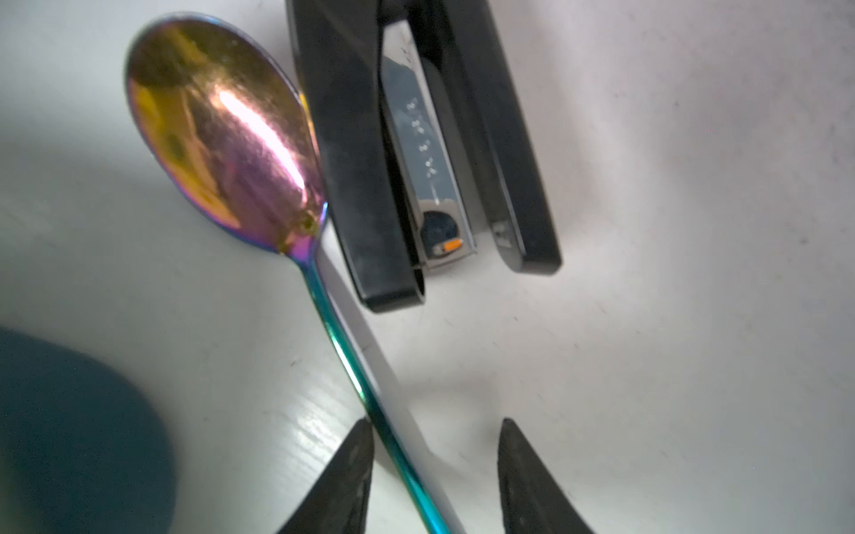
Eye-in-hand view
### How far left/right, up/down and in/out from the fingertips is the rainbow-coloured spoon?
Left by 5.0 centimetres / up by 8.7 centimetres / forward by 1.6 centimetres

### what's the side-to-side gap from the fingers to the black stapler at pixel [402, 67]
Left by 0.6 centimetres

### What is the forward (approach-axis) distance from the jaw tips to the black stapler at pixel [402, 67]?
About 1.5 centimetres

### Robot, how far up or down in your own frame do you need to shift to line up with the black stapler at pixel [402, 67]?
Up by 9.5 centimetres

